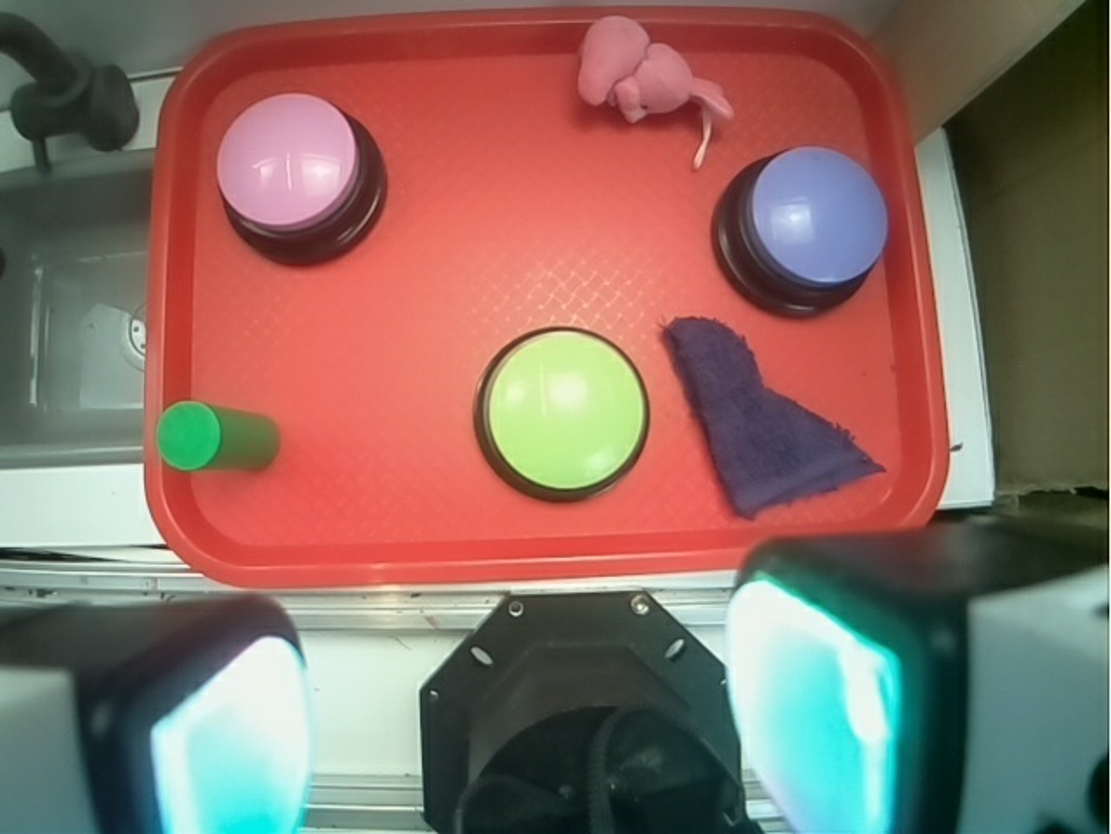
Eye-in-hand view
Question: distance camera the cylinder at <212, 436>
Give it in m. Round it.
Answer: 0.23 m

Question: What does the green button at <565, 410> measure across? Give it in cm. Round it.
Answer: 8 cm

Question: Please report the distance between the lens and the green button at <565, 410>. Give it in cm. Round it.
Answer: 26 cm

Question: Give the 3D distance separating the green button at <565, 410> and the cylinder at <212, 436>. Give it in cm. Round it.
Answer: 15 cm

